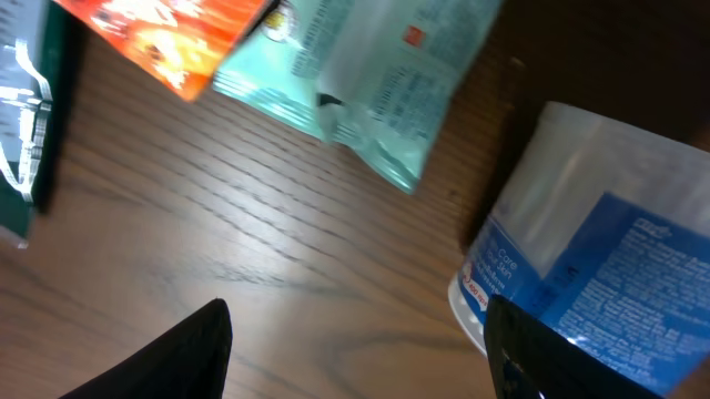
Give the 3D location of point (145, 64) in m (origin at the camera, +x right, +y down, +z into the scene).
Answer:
(-0.070, -0.045, 0.121)

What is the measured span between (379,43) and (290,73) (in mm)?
31

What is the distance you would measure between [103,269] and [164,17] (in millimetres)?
134

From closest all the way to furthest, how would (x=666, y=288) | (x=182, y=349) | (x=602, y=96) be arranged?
(x=182, y=349) < (x=666, y=288) < (x=602, y=96)

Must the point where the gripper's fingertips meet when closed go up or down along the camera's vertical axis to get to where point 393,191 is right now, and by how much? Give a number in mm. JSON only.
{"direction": "up", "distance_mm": 38}

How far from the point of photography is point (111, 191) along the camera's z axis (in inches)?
6.55

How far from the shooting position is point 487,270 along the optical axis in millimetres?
137

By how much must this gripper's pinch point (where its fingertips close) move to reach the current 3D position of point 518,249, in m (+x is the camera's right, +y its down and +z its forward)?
(0.059, -0.016, 0.031)

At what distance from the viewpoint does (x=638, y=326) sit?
107mm

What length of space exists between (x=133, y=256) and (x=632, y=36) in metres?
0.241

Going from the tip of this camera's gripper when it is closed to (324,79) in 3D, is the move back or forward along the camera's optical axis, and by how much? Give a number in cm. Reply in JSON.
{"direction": "forward", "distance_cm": 2.7}

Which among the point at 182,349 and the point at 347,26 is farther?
the point at 347,26

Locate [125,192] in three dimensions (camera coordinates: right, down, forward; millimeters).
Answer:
(-105, -3, 166)

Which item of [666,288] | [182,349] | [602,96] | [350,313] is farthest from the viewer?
[350,313]

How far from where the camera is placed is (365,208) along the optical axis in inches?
6.57

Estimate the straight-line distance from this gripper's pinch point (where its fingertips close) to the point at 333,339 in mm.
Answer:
108

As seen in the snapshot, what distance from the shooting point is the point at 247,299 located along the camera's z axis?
18.6 centimetres

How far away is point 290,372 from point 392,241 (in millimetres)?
100

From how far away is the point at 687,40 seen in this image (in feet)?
0.458

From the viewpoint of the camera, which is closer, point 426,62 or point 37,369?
point 426,62

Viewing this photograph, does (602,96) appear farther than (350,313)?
No

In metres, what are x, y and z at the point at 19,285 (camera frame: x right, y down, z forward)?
(-0.173, 0.046, 0.186)

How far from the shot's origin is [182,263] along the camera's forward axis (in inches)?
7.06

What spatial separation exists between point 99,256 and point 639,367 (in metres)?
0.227

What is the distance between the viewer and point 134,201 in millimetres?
168

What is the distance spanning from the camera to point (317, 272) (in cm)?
17.9
